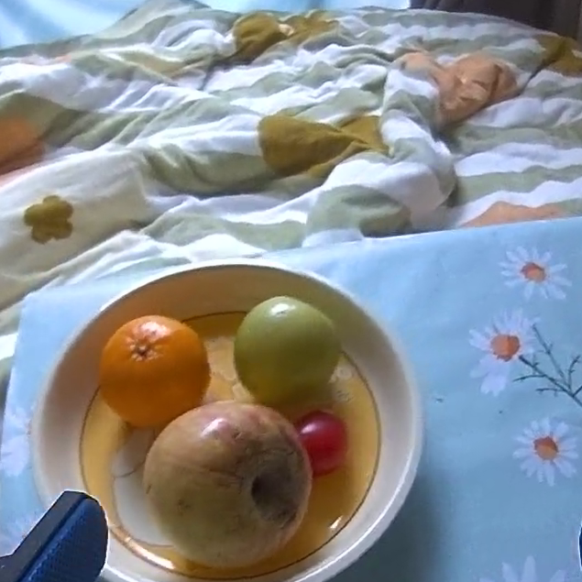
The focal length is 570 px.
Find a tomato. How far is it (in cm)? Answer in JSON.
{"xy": [323, 442], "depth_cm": 26.7}
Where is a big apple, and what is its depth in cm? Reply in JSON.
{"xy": [227, 483], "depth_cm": 20.4}
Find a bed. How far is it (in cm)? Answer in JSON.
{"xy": [168, 144], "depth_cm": 71.8}
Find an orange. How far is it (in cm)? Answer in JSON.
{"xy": [154, 368], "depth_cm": 26.2}
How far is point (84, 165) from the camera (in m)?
0.668
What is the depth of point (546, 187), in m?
0.723
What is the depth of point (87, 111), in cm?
77.6
